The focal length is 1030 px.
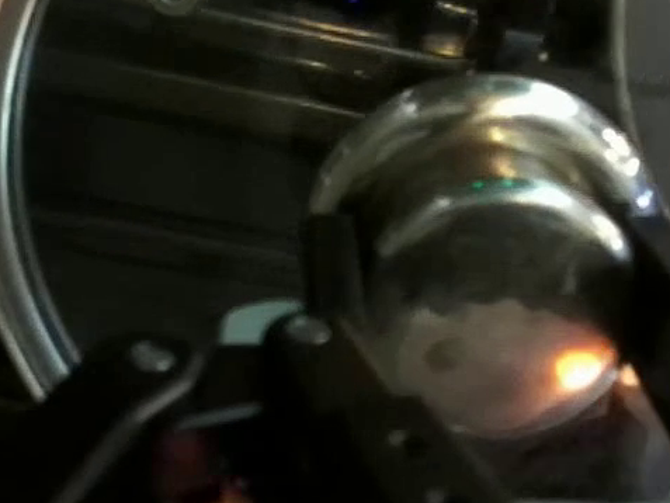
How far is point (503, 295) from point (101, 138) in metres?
0.091

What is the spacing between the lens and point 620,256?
0.155 metres

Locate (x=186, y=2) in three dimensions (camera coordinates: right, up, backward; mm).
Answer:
(-29, 48, -194)

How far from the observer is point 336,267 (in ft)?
0.478

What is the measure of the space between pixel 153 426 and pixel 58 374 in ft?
0.379

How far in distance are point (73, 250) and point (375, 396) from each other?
12.1 centimetres

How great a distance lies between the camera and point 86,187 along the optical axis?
207 mm

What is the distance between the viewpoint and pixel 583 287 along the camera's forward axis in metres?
0.156

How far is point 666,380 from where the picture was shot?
0.149m

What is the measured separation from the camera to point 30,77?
0.195 metres

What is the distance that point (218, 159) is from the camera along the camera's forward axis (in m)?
0.208

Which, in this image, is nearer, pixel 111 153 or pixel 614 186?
pixel 614 186

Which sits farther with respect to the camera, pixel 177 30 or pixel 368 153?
pixel 177 30

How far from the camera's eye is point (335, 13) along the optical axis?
0.198 metres

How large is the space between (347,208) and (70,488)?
0.081m

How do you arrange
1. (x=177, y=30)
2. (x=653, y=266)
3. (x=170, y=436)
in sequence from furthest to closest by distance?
(x=177, y=30)
(x=653, y=266)
(x=170, y=436)

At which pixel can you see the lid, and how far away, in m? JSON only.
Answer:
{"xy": [232, 142], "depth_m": 0.207}

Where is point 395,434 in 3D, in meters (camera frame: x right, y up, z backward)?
(0.006, -0.017, -0.099)
